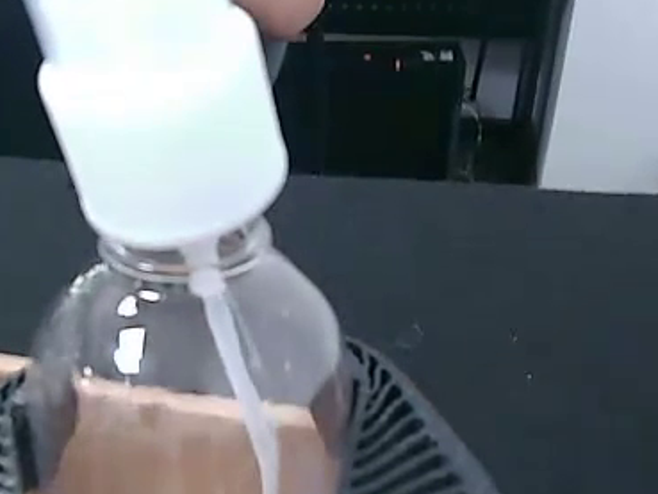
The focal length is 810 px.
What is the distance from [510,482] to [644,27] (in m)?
1.332

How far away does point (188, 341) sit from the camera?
102 mm

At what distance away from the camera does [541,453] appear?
213 mm

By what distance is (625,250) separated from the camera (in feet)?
0.930

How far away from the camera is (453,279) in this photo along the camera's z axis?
26.9 centimetres

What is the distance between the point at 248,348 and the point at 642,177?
1.508 metres

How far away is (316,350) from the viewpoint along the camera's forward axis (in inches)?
4.39

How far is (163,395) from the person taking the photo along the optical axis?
0.102m

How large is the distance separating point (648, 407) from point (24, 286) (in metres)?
0.185

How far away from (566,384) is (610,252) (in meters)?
0.067

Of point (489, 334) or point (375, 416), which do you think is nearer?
point (375, 416)

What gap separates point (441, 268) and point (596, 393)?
0.209 feet

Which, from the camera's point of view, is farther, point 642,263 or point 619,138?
point 619,138

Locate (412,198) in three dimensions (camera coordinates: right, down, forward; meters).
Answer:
(0.031, -0.018, 0.307)

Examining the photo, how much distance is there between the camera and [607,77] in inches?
57.34

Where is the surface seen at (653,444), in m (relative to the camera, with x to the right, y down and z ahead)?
(0.081, 0.050, 0.217)

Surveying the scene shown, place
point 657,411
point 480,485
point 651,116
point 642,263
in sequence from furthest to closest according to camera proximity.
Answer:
1. point 651,116
2. point 642,263
3. point 657,411
4. point 480,485

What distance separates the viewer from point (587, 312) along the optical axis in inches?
10.16

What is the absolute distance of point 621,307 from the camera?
260 mm

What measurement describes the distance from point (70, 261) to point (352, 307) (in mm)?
95

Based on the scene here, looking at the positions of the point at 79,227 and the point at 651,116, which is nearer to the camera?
the point at 79,227

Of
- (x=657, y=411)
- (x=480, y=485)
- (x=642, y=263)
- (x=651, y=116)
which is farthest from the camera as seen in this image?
(x=651, y=116)

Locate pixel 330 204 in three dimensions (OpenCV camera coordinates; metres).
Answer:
(0.001, -0.016, 0.302)
